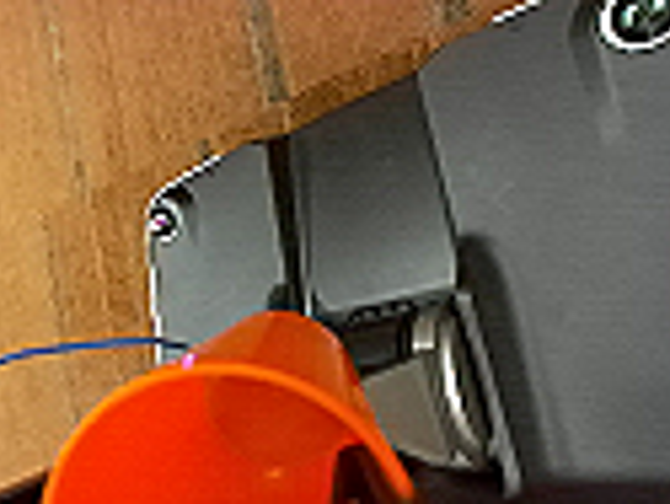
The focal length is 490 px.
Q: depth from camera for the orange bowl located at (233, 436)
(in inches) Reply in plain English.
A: The z-distance from the camera to the orange bowl located at (233, 436) is 6.2 in.
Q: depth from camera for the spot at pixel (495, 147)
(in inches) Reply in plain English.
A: The z-distance from the camera to the spot at pixel (495, 147) is 17.6 in.
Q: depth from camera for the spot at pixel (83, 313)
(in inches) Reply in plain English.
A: The z-distance from the camera to the spot at pixel (83, 313) is 45.0 in.
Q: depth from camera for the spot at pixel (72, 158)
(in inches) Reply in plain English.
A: The z-distance from the camera to the spot at pixel (72, 158) is 45.7 in.
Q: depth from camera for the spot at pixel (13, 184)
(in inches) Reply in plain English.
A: The z-distance from the camera to the spot at pixel (13, 184) is 50.0 in.
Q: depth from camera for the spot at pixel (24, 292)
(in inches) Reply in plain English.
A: The z-distance from the camera to the spot at pixel (24, 292) is 49.5 in.
